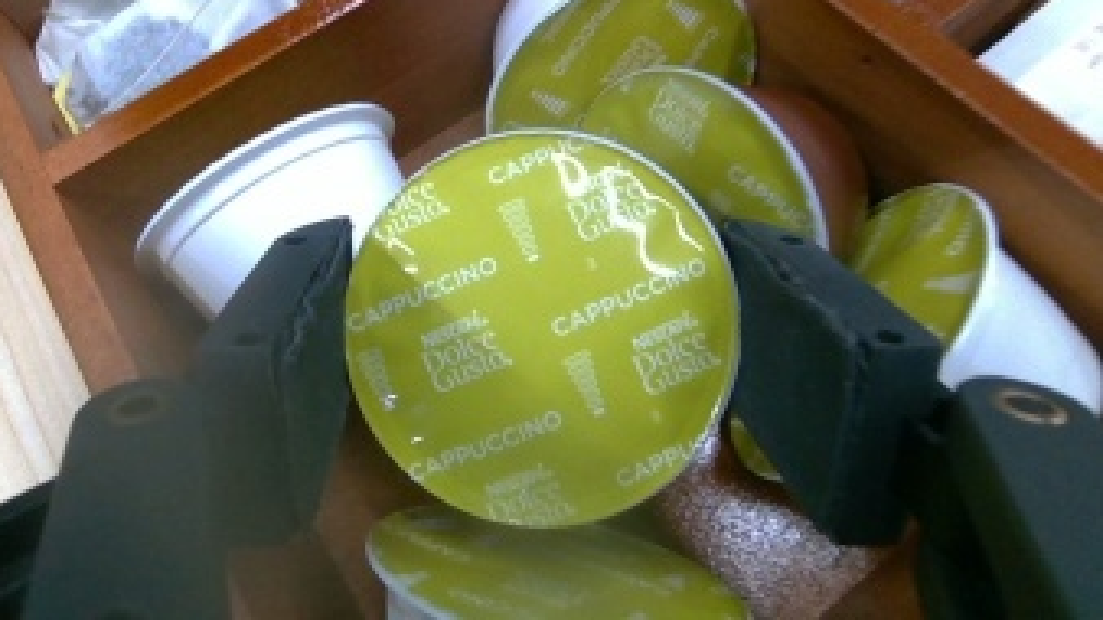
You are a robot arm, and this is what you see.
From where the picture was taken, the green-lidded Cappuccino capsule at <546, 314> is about 8.5 cm away.
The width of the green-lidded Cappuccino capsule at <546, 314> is 4.7 cm.
